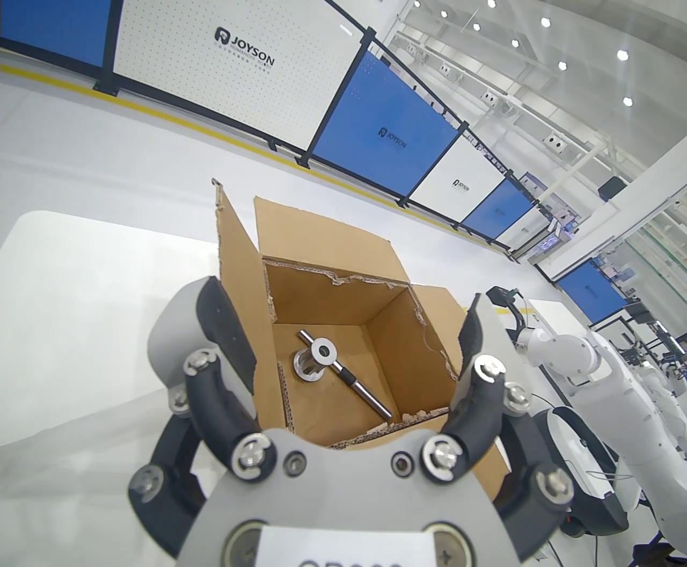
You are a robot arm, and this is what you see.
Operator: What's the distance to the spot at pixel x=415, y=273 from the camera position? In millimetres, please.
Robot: 2333 millimetres.
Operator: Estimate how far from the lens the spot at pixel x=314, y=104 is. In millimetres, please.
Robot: 2001 millimetres.
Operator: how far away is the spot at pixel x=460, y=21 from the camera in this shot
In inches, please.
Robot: 189.0 inches.
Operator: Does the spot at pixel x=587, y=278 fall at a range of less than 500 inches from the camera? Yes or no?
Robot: Yes.
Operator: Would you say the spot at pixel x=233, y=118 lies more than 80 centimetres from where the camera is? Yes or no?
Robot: Yes.
